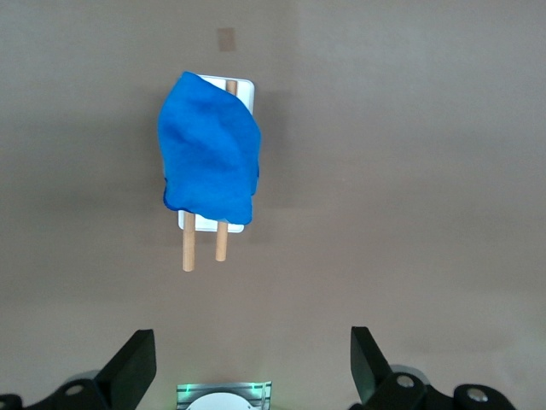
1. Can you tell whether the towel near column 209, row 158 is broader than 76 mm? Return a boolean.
true
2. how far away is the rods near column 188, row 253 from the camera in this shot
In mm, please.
422
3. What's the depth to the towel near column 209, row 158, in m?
0.361
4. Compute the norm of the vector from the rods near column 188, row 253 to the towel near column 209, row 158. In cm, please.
13.3
